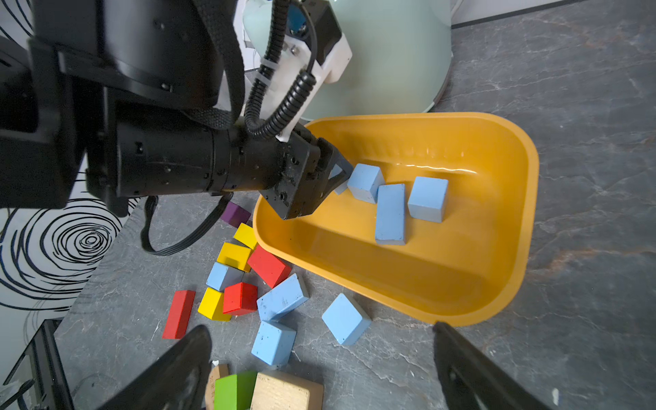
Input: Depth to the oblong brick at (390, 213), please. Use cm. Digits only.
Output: 24.1
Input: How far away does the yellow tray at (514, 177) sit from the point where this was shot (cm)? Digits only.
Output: 18.1
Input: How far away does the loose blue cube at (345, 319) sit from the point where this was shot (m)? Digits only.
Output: 0.206
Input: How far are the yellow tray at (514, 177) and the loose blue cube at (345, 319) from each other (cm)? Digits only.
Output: 17.7
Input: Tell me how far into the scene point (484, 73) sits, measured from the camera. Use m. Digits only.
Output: 0.282
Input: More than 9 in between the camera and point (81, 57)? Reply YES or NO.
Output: NO.
